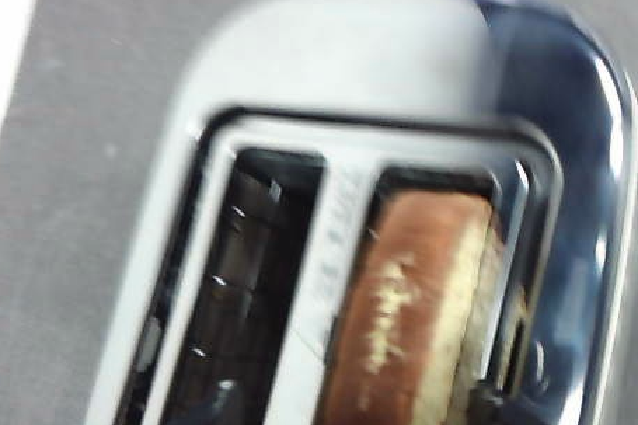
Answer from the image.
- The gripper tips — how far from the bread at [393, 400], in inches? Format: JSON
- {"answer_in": 0.4}
